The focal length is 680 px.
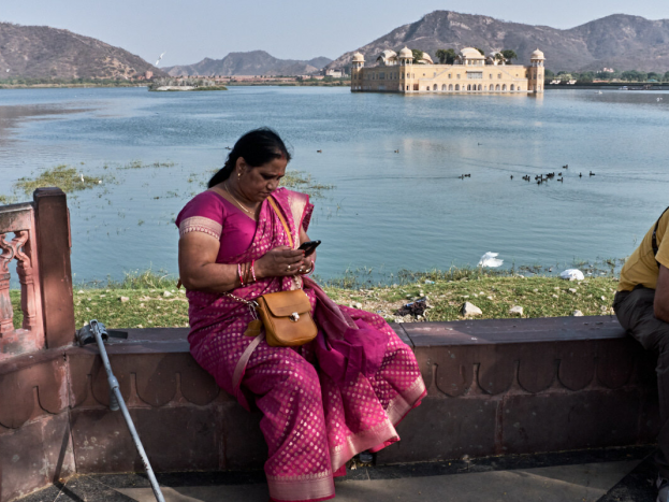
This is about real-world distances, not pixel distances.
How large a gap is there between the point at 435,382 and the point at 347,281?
5554 millimetres

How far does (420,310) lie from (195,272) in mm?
3419

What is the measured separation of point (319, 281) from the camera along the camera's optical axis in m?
8.55

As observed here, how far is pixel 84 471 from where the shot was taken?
265 cm

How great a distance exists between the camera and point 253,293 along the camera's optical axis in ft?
8.33

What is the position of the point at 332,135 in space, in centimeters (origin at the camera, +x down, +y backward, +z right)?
(-547, -3212, -10)

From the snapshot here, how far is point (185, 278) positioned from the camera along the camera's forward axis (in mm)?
2478

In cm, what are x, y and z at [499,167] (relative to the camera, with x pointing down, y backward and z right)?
(-269, -2171, 531)

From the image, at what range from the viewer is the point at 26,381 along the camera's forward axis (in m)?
2.47

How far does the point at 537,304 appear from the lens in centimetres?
579

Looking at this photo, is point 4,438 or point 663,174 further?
point 663,174

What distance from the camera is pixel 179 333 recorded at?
291 centimetres

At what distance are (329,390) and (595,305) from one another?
4.01 meters

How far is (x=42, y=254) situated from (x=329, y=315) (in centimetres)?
111

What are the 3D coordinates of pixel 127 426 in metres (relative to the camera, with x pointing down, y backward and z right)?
(0.67, -2.59, -0.79)

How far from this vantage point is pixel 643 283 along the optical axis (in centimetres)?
275

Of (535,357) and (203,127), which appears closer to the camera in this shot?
(535,357)

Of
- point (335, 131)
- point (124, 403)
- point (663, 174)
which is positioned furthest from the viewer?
point (335, 131)

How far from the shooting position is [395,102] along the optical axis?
70.2 meters

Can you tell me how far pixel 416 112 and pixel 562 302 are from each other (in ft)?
163

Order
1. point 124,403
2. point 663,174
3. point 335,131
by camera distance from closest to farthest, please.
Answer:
1. point 124,403
2. point 663,174
3. point 335,131

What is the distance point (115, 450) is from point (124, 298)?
9.82ft

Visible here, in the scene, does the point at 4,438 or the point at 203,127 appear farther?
the point at 203,127
